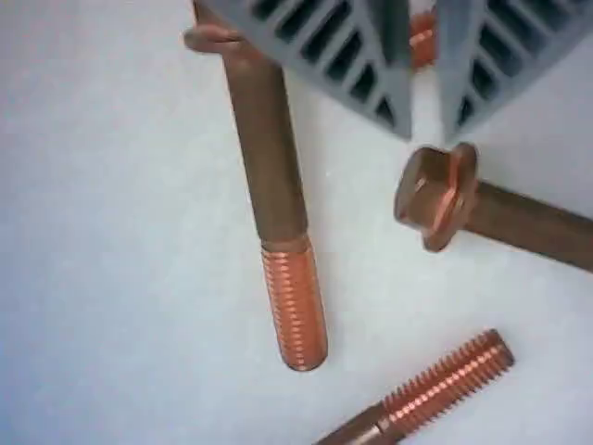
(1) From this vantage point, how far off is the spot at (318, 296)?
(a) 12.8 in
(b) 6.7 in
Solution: (b)
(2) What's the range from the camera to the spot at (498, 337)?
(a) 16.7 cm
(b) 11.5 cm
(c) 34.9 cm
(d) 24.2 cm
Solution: (a)
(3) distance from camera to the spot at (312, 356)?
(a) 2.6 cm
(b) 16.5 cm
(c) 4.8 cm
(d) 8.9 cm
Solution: (b)
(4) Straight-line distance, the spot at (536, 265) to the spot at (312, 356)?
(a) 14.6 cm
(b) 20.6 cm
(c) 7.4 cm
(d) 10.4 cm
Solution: (d)
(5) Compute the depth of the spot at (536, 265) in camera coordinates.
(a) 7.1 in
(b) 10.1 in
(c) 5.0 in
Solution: (a)
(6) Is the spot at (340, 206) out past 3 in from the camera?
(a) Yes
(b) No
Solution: (a)
